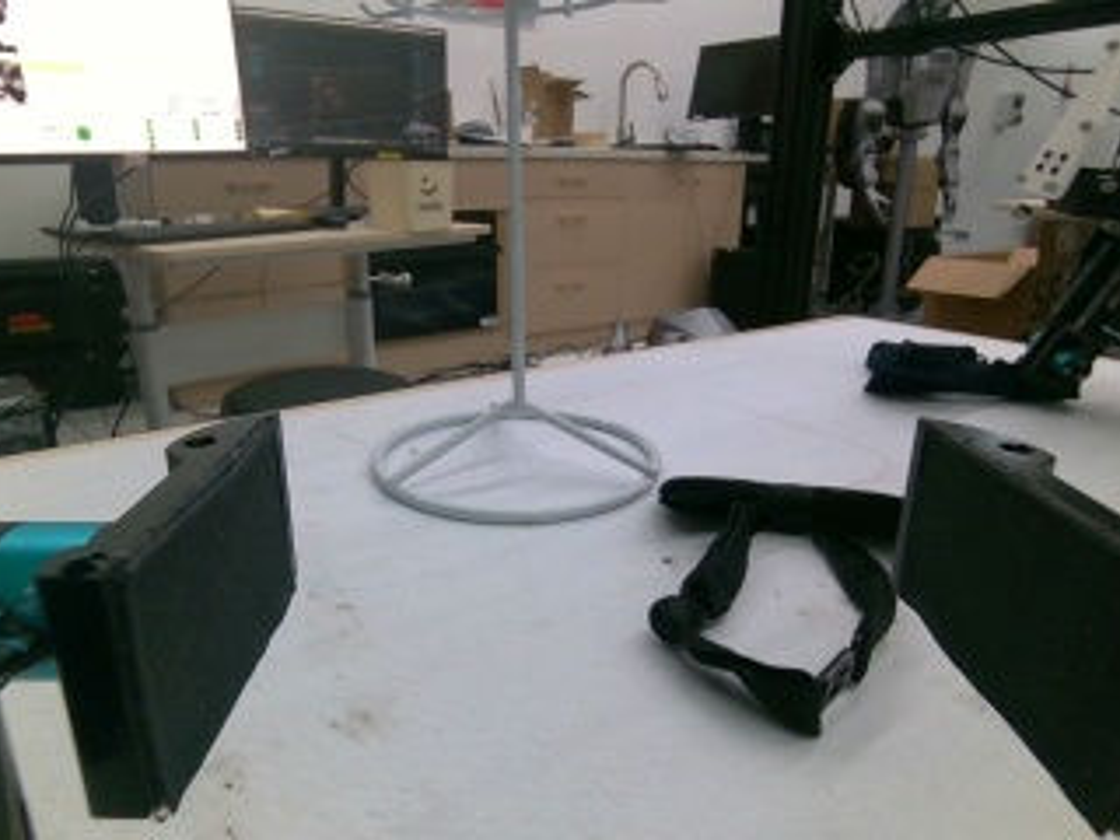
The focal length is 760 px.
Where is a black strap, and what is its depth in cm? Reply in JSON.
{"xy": [824, 512], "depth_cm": 28.6}
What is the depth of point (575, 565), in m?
0.27
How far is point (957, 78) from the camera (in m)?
3.21
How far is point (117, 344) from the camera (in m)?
2.49
